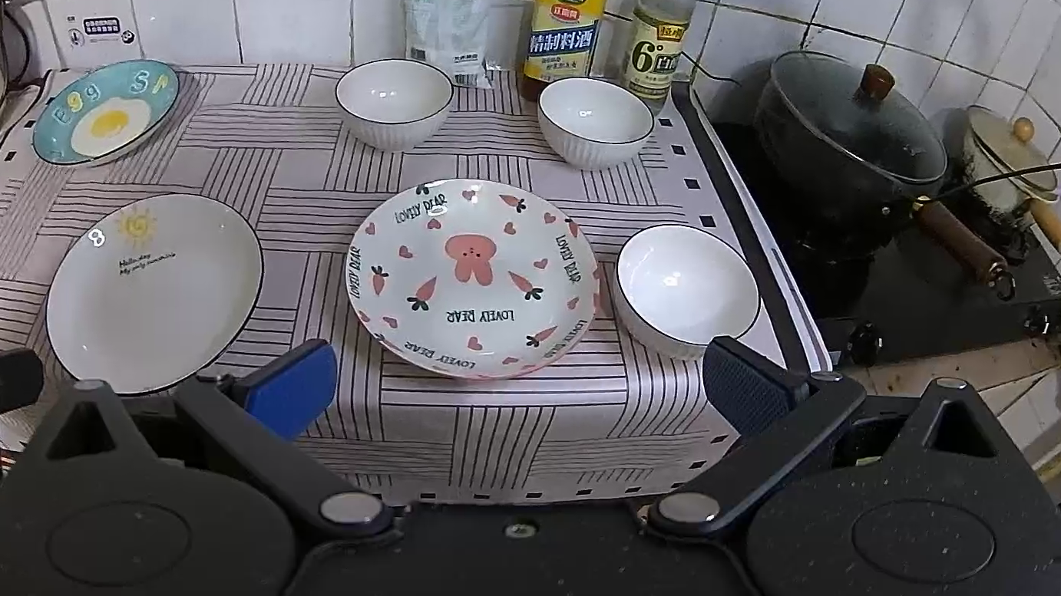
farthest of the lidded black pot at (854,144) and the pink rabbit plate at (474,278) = lidded black pot
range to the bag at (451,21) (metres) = 0.619
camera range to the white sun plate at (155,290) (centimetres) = 41.8
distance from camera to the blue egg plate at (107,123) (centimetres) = 55.2
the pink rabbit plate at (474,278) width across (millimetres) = 200
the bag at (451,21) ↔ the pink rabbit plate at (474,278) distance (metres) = 0.311
